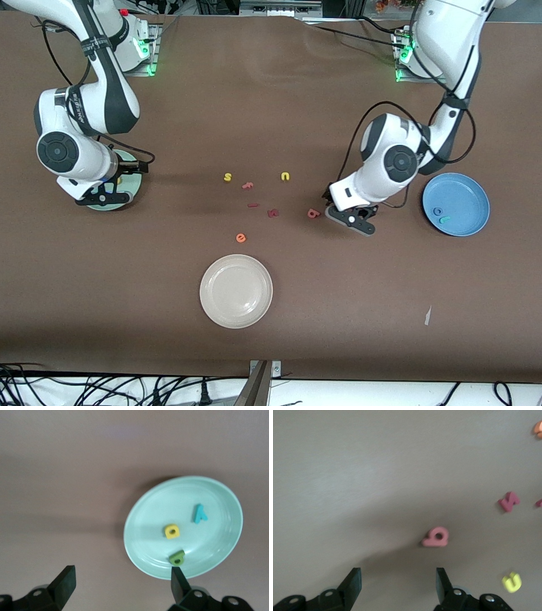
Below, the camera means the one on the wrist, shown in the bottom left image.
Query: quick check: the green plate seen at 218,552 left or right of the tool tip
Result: right
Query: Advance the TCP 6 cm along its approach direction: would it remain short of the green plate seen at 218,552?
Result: Yep.
